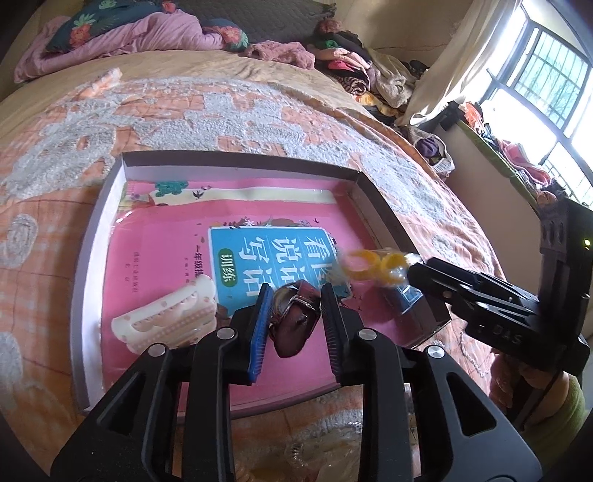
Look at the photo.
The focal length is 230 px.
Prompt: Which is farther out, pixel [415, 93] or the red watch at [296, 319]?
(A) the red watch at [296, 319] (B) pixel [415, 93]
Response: B

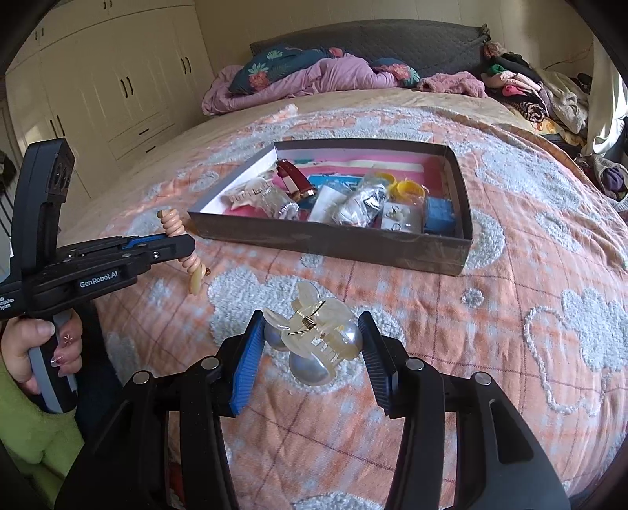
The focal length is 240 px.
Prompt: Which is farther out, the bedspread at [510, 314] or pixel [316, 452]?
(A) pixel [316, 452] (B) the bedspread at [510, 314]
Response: B

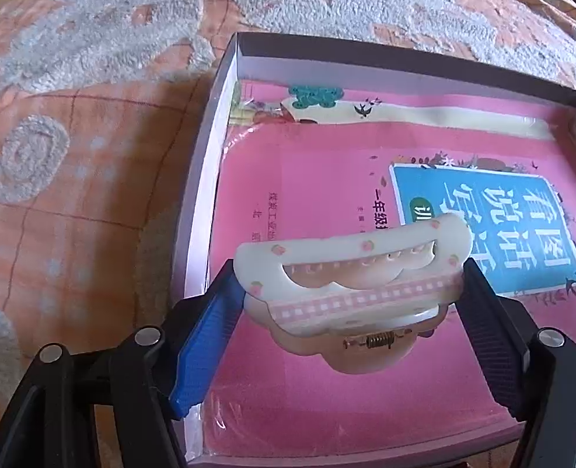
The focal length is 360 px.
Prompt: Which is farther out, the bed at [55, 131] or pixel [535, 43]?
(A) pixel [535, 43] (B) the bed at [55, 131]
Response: A

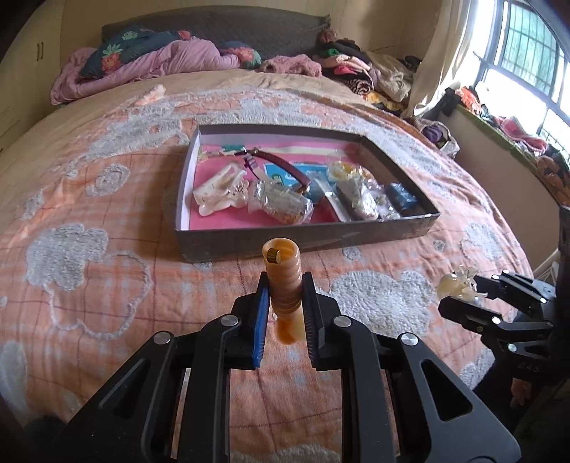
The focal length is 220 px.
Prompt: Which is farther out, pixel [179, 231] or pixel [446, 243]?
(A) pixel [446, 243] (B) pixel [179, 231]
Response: A

